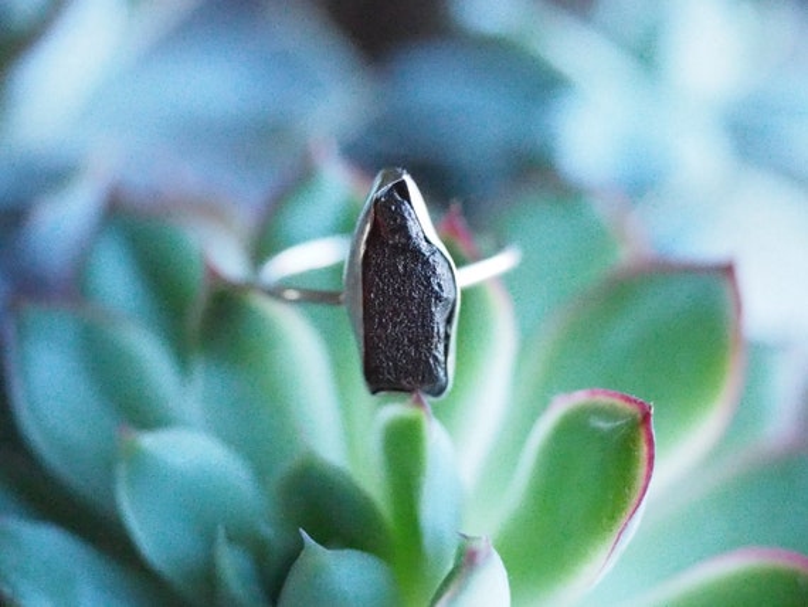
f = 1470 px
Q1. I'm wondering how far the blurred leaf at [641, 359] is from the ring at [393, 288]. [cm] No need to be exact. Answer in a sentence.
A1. I get 2 cm.

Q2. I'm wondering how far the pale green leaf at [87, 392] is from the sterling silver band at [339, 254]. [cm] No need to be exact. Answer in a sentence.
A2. I get 3 cm.

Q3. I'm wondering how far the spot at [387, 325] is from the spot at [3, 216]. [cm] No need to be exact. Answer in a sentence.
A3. I get 5 cm.

